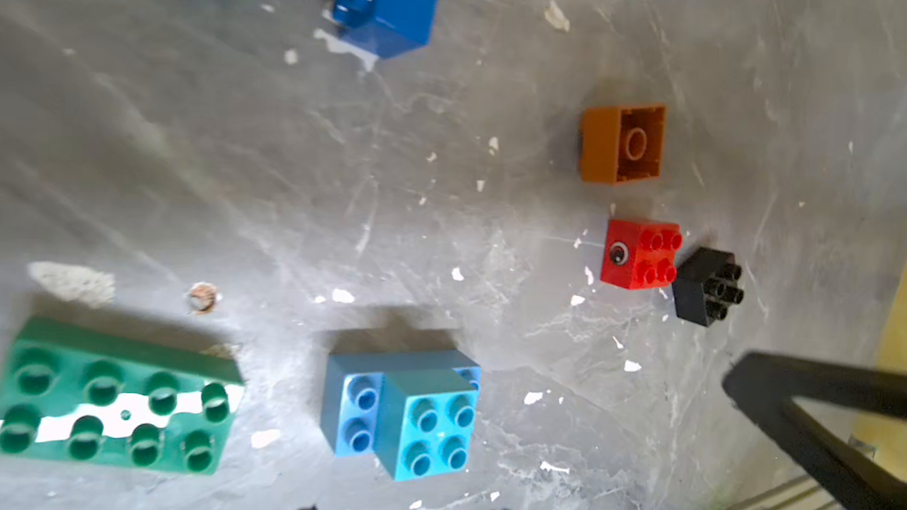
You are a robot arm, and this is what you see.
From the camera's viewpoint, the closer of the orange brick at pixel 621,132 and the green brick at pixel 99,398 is the green brick.
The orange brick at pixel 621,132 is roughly 38 mm across.
